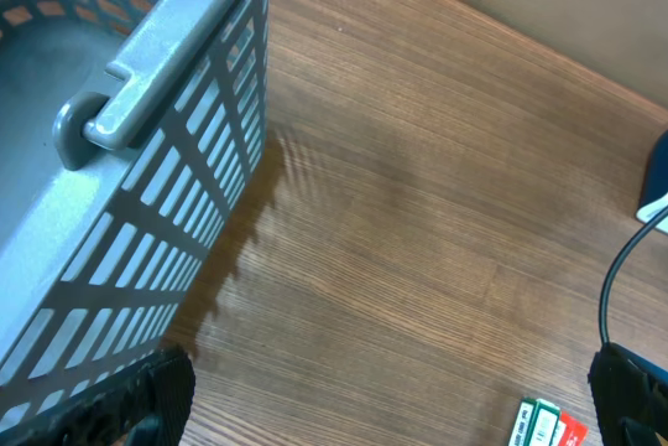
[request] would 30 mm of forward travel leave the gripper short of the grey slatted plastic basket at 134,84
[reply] Yes
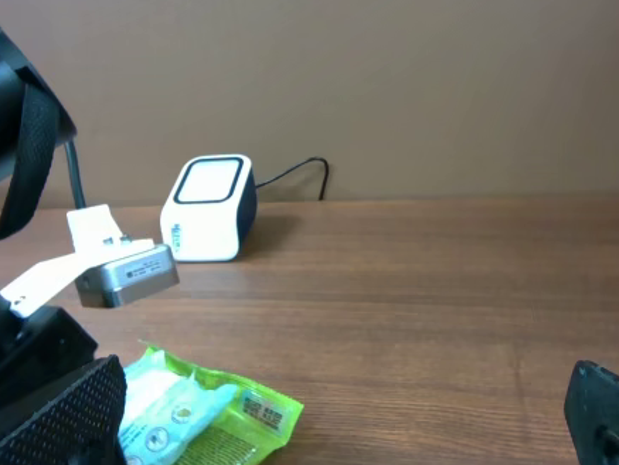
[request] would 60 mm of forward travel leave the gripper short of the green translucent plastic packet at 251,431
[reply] Yes
